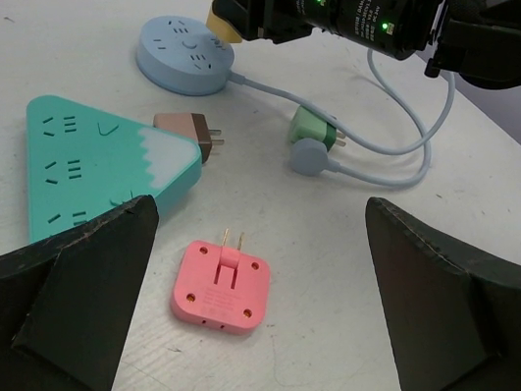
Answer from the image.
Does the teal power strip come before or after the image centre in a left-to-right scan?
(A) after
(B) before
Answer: (B)
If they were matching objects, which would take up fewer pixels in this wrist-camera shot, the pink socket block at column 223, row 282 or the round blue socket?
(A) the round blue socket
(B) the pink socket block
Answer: (A)
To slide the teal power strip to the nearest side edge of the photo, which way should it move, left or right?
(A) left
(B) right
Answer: (A)
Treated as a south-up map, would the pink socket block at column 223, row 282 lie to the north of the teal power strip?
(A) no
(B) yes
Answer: (B)
